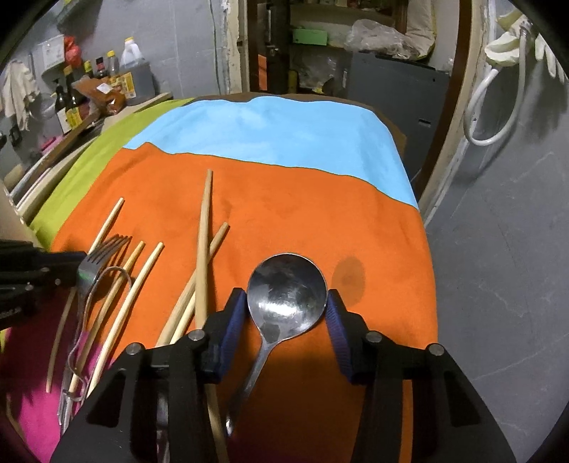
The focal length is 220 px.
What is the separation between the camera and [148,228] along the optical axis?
0.15 metres

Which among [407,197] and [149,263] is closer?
[149,263]

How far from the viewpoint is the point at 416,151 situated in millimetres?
883

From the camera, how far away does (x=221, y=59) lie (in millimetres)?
458

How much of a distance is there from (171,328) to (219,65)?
678 mm

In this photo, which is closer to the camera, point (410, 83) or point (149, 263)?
point (149, 263)

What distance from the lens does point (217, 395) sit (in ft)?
0.27

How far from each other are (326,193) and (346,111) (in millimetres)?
178

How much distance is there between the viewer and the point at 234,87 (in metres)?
0.53

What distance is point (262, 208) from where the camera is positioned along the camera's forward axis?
0.16 meters

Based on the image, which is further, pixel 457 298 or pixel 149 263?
pixel 457 298

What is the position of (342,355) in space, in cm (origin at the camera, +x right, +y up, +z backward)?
(2.4, -4.6, -7.5)

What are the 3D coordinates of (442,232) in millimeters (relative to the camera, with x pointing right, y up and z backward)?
(658, 25, -720)

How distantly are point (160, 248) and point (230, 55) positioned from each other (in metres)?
0.62

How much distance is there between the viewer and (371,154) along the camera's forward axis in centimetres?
19.7

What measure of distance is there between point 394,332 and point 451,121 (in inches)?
29.39

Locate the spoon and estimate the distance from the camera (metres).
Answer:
(286, 288), 0.107 metres

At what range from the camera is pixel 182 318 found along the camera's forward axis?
106mm
